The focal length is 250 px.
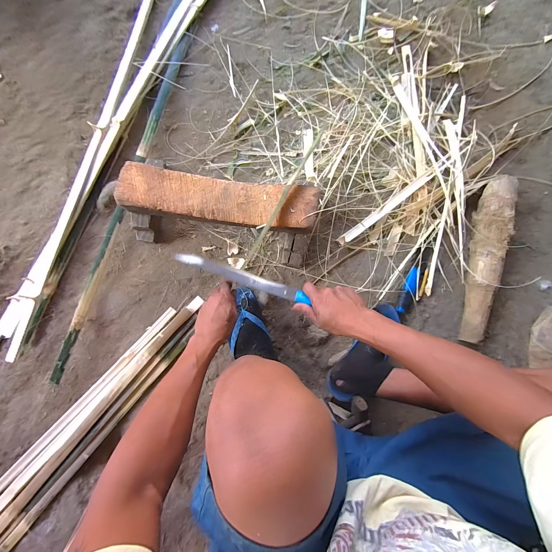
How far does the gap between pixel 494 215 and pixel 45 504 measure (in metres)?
1.304

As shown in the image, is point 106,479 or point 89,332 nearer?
point 106,479

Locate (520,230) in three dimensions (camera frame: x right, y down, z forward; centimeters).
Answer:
(73.8, -13.8, 76.9)

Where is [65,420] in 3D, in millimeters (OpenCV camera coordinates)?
(-493, 338, 596)

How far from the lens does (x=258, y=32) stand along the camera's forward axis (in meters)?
0.769

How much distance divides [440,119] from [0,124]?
1.240 meters

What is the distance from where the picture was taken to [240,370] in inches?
8.98

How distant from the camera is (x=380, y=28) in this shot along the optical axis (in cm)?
77.4

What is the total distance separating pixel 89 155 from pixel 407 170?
0.837 metres

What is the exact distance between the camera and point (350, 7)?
0.772 meters

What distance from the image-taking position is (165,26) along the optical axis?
0.723 metres

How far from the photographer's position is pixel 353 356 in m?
0.582

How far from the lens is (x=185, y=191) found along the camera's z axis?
574 mm

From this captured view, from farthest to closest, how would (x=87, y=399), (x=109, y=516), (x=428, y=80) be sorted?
(x=428, y=80), (x=87, y=399), (x=109, y=516)

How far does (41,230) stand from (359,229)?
2.684 feet

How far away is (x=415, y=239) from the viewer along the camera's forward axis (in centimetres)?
69.5

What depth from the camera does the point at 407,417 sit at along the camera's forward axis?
686mm

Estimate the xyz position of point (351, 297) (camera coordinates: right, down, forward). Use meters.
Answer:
(0.134, 0.038, 0.455)

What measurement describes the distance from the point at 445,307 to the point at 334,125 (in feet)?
1.973

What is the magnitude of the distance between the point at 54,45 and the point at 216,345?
3.174 ft

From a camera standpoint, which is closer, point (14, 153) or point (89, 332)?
point (89, 332)

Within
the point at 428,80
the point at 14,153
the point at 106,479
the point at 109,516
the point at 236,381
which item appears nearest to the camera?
the point at 236,381
